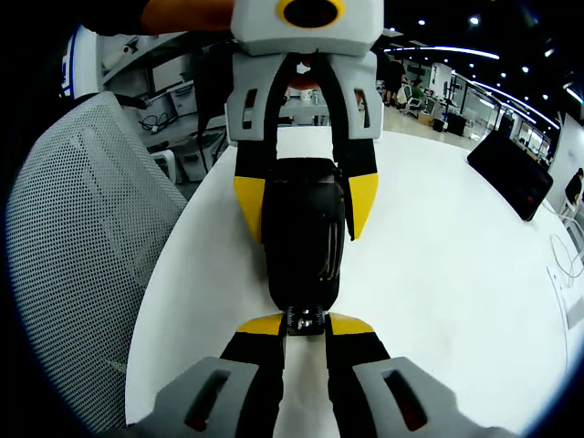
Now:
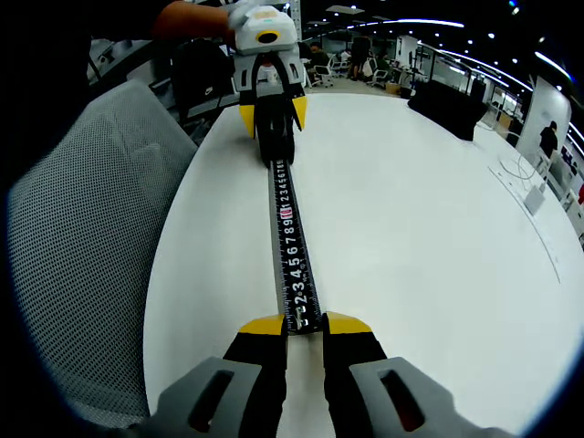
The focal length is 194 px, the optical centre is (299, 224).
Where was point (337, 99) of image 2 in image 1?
[387, 142]
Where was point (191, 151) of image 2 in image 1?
[175, 208]
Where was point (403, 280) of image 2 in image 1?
out of view
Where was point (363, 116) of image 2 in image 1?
[426, 181]
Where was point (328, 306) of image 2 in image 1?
out of view
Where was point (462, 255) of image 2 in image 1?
out of view
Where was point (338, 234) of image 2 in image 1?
out of view
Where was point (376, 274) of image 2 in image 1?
out of view
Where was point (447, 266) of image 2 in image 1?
out of view
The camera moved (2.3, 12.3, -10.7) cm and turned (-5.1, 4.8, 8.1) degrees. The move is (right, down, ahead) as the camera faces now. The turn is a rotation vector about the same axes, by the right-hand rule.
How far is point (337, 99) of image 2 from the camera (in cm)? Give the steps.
Same point in image 1: (387, 142)
Lens distortion: too large to triangulate
Depth by eye ≈ 46.0 cm
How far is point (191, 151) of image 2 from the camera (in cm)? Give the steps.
Same point in image 1: (175, 208)
Lens distortion: too large to triangulate
Depth by eye ≈ 30.5 cm
